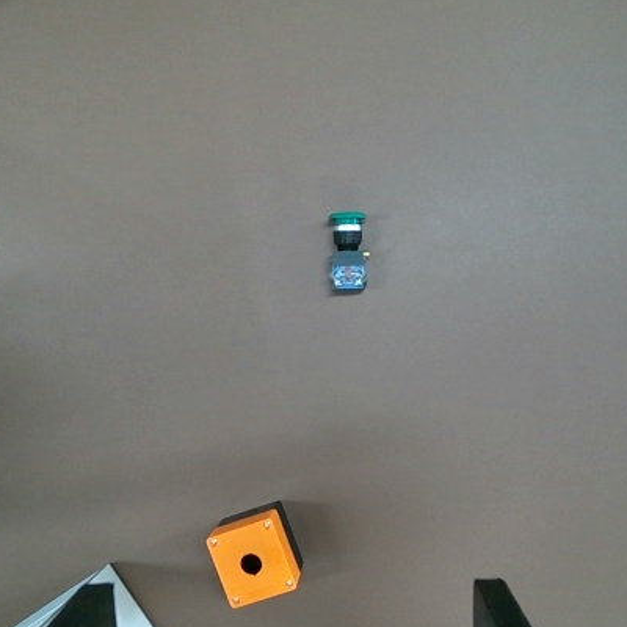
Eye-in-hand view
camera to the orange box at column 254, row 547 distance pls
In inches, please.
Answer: 24.2 in.
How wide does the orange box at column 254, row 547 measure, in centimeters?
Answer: 8.5 cm.
